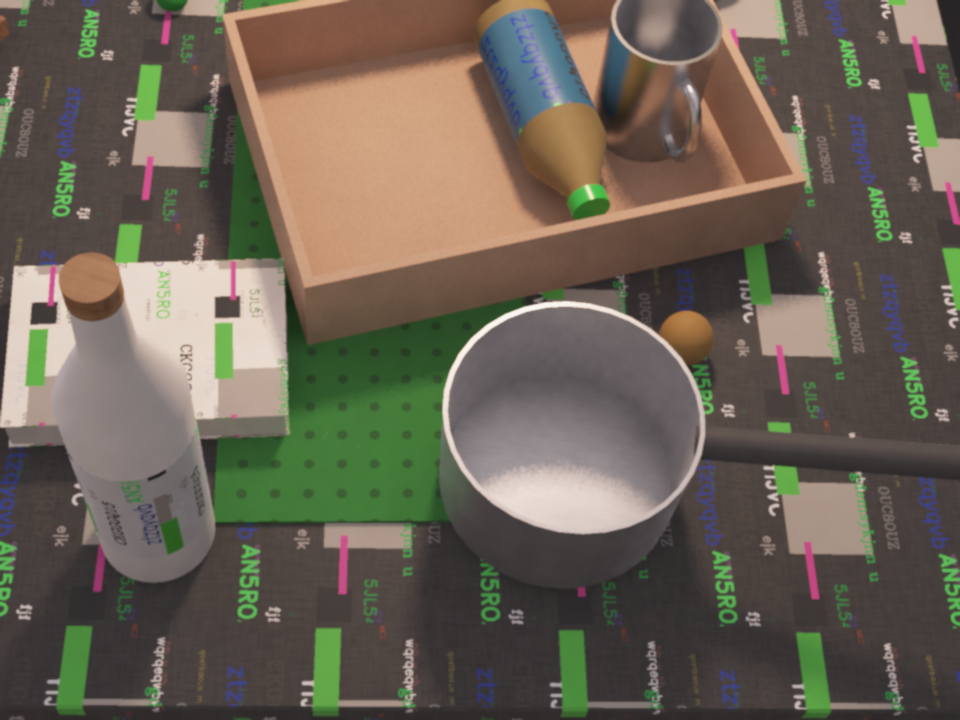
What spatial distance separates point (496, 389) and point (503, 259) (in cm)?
9.3

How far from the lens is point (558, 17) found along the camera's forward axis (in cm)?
123.3

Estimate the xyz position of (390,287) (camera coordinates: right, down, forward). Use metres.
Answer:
(-0.063, -0.051, 1.033)

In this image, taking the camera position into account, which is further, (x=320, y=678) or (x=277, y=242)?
(x=277, y=242)

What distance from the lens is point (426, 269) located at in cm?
102.7

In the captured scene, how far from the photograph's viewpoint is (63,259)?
109.0 centimetres

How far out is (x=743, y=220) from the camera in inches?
43.45

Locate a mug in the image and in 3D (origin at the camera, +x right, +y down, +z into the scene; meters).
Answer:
[654,89], at (0.131, -0.203, 1.098)

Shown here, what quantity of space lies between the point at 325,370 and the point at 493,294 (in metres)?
0.14

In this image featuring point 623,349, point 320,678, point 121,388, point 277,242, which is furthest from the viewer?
point 277,242

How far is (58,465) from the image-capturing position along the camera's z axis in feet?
3.29

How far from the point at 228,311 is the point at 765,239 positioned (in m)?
0.42

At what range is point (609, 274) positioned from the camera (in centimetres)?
111.1

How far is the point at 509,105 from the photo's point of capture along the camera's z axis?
3.725 feet

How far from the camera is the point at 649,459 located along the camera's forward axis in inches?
40.65

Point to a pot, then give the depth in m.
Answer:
[601,444], 1.036 m

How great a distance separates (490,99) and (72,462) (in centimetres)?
50.3

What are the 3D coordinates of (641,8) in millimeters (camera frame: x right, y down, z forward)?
(125, -272, 1134)

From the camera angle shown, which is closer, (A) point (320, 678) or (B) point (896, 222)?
(A) point (320, 678)
